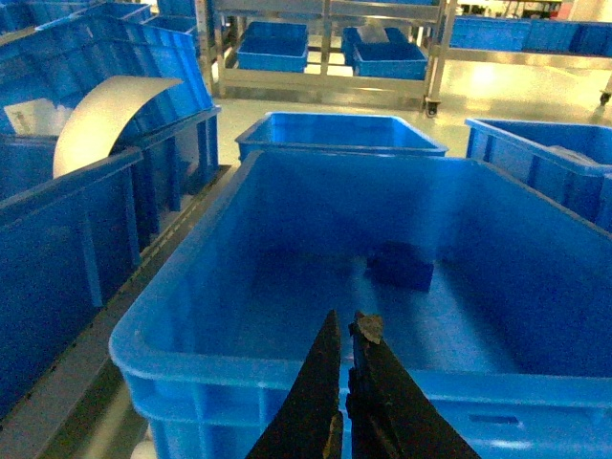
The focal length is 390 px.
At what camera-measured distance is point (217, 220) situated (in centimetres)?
29.8

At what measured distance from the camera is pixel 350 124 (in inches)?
37.41

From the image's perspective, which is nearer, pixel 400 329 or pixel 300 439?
pixel 300 439

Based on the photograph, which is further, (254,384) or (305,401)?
(254,384)

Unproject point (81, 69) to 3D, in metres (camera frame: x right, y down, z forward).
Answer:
(-0.311, -0.228, 0.513)

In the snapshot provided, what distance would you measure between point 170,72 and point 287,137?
0.326 metres

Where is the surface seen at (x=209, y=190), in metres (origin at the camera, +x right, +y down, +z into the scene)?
(-0.229, -0.107, 0.845)

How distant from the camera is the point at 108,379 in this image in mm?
341

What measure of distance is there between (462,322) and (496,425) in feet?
1.047

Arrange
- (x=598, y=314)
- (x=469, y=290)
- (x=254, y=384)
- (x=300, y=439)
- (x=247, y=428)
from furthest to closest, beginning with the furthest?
(x=469, y=290) > (x=598, y=314) > (x=247, y=428) > (x=254, y=384) > (x=300, y=439)

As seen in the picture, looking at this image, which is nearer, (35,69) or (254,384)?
(254,384)

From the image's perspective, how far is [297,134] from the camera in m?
0.962

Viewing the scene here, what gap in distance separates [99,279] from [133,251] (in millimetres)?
85

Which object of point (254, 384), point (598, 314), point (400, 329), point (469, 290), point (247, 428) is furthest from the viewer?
point (469, 290)

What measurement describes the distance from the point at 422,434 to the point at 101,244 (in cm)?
44.6

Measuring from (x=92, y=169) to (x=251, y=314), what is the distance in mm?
227

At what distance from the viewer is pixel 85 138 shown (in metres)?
0.455

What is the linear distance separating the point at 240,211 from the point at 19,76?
15.34 inches

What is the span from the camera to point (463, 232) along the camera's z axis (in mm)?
550

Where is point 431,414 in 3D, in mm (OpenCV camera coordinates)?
(21, 31, 68)

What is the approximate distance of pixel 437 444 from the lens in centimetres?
6.3

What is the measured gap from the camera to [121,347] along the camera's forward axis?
0.155m

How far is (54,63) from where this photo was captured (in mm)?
506
